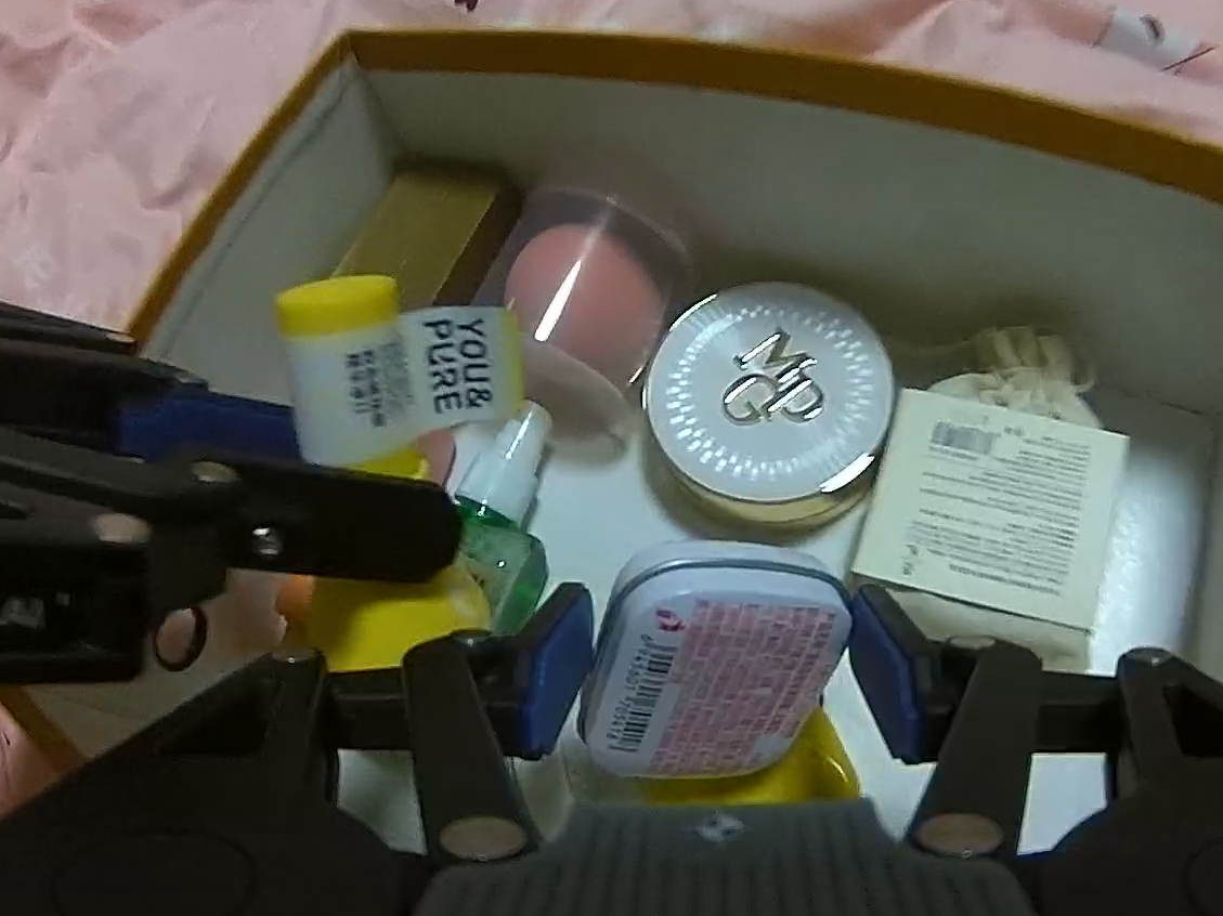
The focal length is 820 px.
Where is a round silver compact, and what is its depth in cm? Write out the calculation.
Position in the image: (769, 382)
Endpoints: (651, 364), (883, 438)
Size in pixels = sqrt((883 - 651)**2 + (438 - 364)**2) = 244 px
True size ~ 7.3 cm
Distance from the camera = focal length * true size / size in pixels = 820 * 7.3 / 244 = 24.5 cm
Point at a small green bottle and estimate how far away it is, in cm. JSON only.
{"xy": [505, 559], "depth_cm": 22.7}
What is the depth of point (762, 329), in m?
0.250
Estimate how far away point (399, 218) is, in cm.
24.9
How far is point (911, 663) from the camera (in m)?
0.104
